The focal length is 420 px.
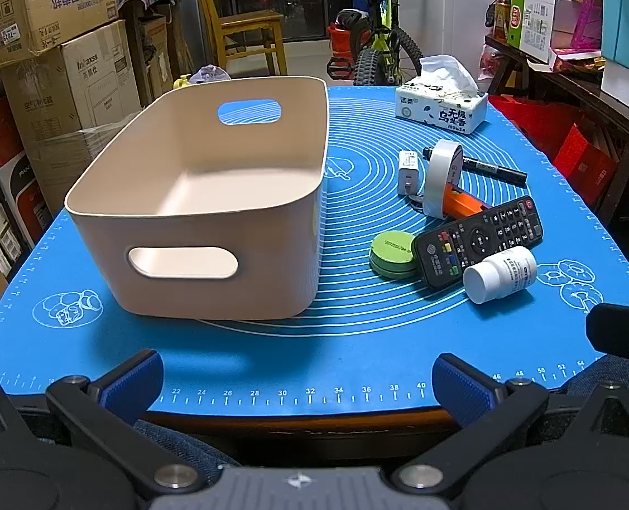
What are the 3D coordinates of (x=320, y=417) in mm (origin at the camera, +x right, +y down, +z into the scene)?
(5, 110, 267)

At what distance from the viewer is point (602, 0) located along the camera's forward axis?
27.86 inches

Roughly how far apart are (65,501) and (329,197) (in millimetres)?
444

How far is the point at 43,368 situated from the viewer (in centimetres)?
29.6

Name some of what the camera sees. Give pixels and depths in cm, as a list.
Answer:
- tissue box [441,110]: 59.7 cm
- white adapter [408,171]: 45.2 cm
- tape roll [440,178]: 37.9 cm
- white pill bottle [500,274]: 31.8 cm
- empty beige bin [210,193]: 49.4 cm
- green round tin [393,255]: 36.3 cm

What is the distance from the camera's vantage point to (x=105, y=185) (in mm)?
344

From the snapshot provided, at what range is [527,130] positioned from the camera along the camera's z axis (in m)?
1.120

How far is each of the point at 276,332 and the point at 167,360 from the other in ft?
0.296

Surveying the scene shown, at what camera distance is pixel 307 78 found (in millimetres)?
467

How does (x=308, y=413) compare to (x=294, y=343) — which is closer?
(x=308, y=413)

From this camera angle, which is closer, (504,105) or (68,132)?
(68,132)

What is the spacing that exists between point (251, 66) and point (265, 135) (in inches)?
93.45

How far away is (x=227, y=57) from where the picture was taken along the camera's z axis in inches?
82.00

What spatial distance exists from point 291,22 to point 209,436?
11.147 feet

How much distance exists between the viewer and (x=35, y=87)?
0.880 m

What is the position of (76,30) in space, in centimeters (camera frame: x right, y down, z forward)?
(-64.4, -61.4, 87.9)

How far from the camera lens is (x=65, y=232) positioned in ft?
1.483

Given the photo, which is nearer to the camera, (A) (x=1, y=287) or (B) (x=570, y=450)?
(B) (x=570, y=450)
